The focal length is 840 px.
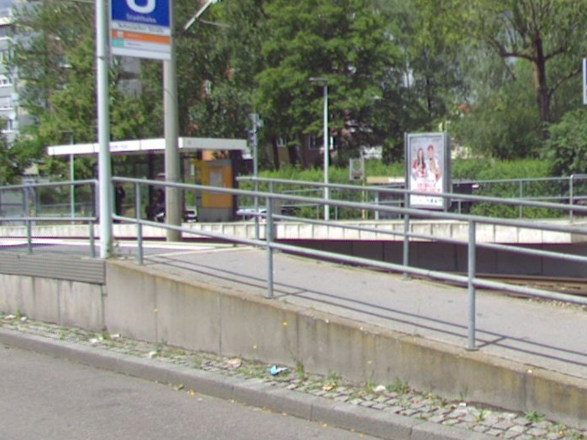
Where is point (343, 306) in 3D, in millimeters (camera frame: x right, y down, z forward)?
(437, 717, 7217)

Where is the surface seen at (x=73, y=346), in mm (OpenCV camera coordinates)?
(-2189, 1253, 9245)

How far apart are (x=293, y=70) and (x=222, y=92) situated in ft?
15.7

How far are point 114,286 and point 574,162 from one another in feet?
72.1

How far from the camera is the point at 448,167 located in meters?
20.5

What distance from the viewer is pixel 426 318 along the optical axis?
6.67 m

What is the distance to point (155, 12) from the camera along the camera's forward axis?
10.3m

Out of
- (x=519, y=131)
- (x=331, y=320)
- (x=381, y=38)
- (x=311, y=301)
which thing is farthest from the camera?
(x=381, y=38)

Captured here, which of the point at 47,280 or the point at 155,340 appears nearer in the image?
the point at 155,340

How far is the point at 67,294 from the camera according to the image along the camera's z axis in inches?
418

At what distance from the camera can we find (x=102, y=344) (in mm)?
9274

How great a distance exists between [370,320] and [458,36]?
28.3 metres

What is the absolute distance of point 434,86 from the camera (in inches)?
2523

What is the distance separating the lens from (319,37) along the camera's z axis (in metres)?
50.5

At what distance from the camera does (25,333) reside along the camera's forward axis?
10598 mm

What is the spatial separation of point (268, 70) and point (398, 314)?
175 feet

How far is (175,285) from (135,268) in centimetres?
86

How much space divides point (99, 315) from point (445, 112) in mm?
55818

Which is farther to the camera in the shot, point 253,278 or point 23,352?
point 23,352

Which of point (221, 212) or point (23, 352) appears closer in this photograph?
point (23, 352)

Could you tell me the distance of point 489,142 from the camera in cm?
4733

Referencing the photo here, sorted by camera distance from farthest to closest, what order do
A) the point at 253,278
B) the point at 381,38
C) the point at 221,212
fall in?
1. the point at 381,38
2. the point at 221,212
3. the point at 253,278

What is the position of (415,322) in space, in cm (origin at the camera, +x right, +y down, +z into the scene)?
(96, 79, 657)
